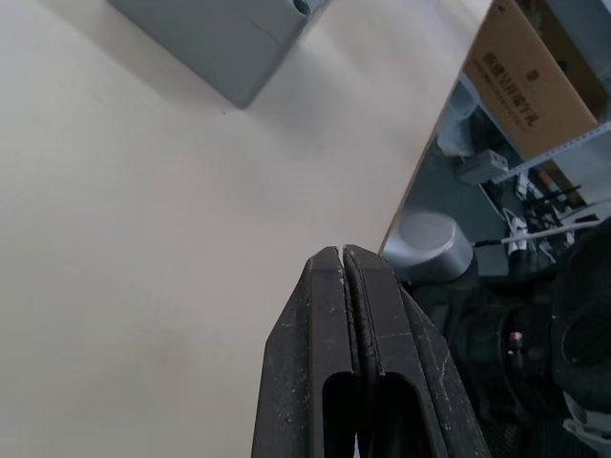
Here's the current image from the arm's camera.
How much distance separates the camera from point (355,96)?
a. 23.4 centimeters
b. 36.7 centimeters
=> a.
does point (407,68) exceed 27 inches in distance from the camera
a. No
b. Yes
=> a.
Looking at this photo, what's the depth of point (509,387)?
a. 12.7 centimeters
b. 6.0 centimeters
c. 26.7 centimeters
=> c.
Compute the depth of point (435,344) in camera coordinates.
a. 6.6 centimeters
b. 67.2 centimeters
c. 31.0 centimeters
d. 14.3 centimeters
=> a.
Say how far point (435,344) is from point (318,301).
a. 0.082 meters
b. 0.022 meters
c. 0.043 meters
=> b.
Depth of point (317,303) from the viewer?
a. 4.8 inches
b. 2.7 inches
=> b.
